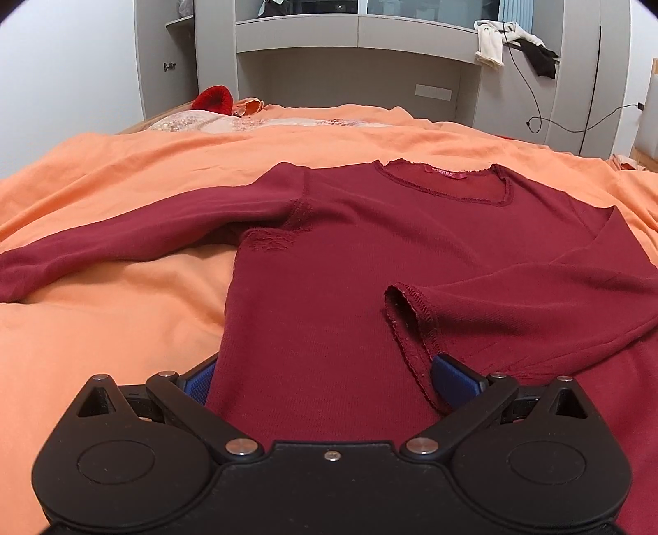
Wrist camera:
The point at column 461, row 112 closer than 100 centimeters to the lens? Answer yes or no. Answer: No
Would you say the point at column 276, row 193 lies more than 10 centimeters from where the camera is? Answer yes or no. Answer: Yes
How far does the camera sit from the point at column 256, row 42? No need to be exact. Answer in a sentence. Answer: The camera is separated from the point at column 256, row 42 by 124 centimeters.
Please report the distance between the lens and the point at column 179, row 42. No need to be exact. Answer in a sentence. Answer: The camera is separated from the point at column 179, row 42 by 133 centimeters.
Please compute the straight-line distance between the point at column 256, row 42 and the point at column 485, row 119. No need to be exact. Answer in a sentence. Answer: Measured in 3D, the distance from the point at column 256, row 42 to the point at column 485, row 119 is 131 centimeters.
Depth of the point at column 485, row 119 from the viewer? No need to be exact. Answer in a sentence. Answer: In this image, the depth of the point at column 485, row 119 is roughly 135 centimeters.
